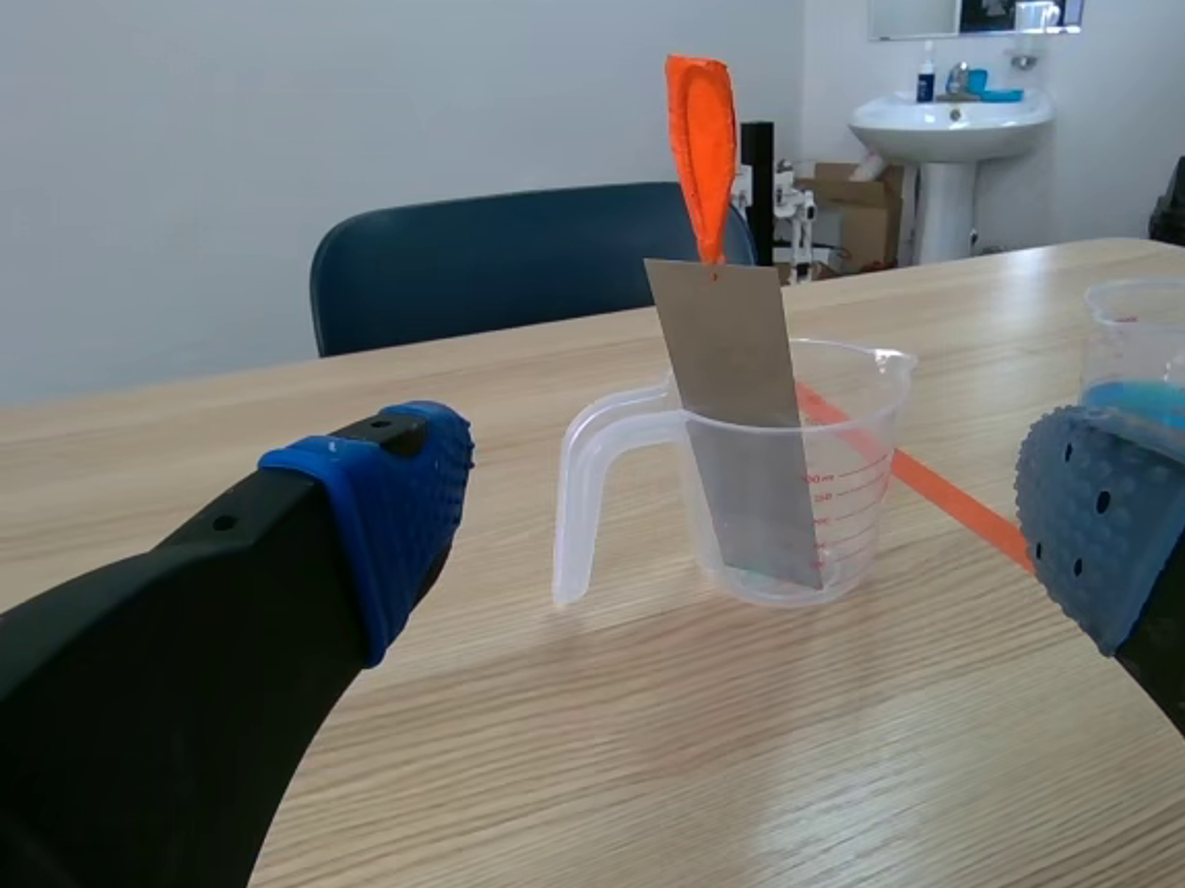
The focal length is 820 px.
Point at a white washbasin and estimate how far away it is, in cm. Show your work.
Position in the image: (905, 129)
Edge pixels: (851, 129), (1045, 126)
Apparent size = √((1045 − 851)² + (129 − 126)²) = 194 px
Real size ≈ 50.0 cm
Depth = focal length × real size / apparent size = 820 × 50.0 / 194 = 211.3 cm
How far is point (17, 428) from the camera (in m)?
0.518
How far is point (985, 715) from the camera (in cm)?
27.0
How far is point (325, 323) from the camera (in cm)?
71.4
